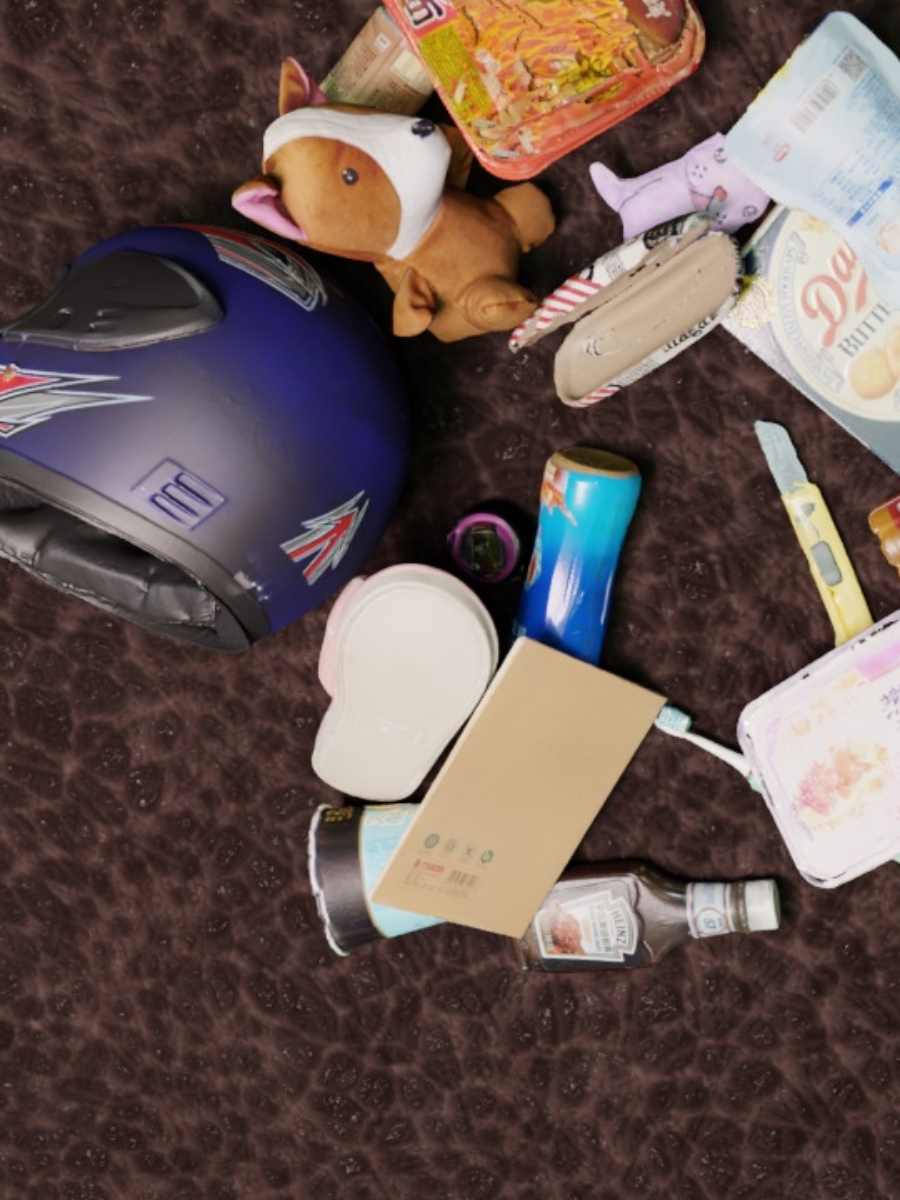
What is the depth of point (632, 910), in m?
1.096
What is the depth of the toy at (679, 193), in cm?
96.6
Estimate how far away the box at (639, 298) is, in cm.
96.8
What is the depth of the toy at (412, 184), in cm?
93.8
